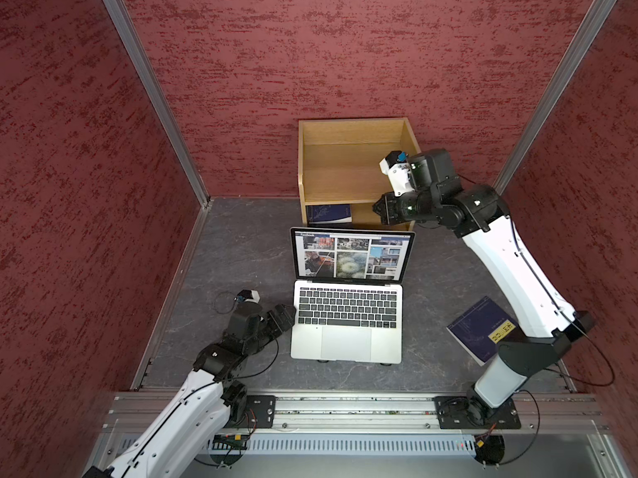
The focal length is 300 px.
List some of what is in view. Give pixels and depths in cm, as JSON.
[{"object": "white perforated cable tray", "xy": [254, 443], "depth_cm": 71.9}]
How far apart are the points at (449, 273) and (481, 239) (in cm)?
60.6
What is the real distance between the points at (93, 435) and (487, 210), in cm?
98.4
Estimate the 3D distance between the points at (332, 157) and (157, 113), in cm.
56.9
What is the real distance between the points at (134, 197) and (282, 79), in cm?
54.1
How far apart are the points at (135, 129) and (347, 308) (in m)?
0.782
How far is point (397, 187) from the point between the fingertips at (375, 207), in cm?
10.9
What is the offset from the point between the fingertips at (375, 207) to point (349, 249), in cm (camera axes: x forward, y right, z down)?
5.5, -5.7, 10.1
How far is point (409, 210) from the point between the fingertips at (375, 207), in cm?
13.9
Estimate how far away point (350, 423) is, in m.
0.745
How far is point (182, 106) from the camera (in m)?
0.959
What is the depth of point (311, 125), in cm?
88.5
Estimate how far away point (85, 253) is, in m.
0.678
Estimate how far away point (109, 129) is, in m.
0.747
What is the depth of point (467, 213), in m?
0.456
